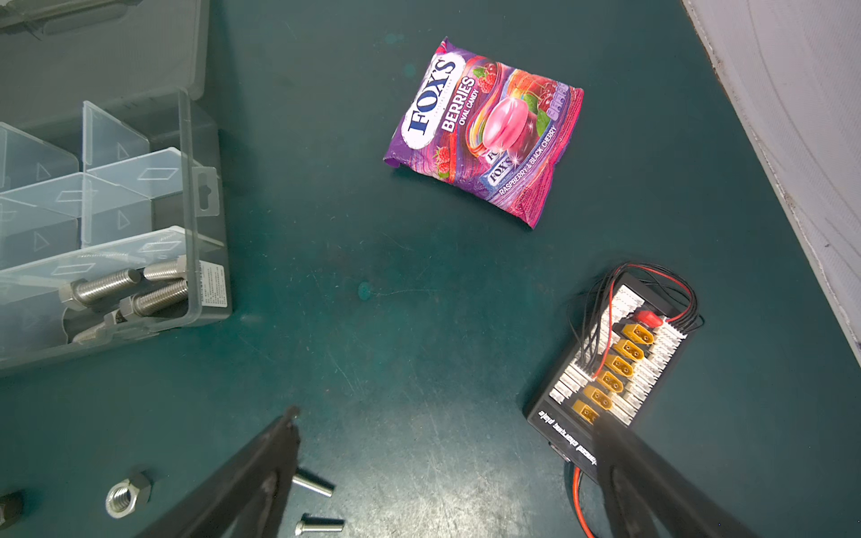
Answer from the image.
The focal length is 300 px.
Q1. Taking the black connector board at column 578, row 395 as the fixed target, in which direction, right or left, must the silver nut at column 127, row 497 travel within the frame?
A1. right

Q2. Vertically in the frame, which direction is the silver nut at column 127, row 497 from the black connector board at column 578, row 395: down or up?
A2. down

